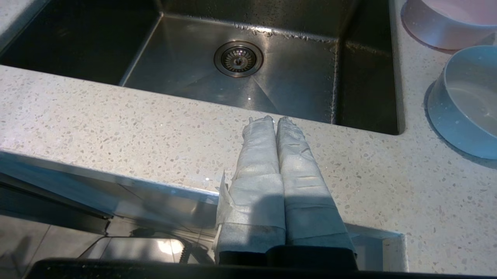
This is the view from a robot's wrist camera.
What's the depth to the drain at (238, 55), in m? Around 0.603 m
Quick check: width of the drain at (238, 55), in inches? Around 4.6 in
